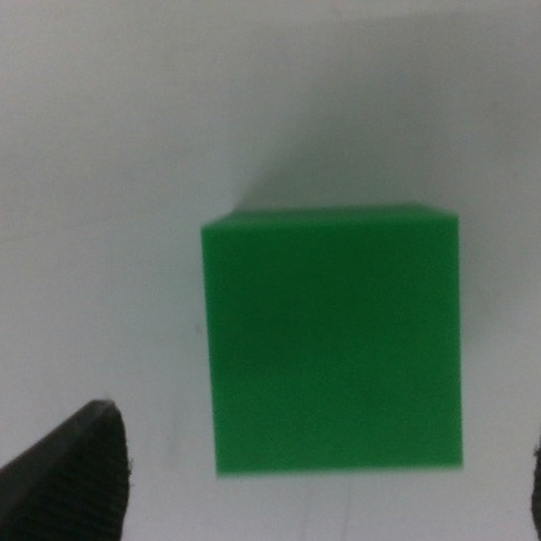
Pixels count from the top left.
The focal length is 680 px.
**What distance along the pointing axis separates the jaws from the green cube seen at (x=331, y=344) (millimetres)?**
23 mm

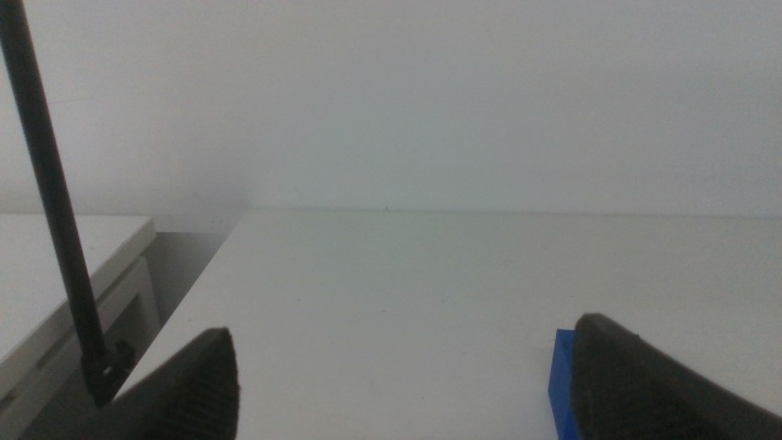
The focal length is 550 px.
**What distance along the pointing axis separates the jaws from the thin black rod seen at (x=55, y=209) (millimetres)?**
295 mm

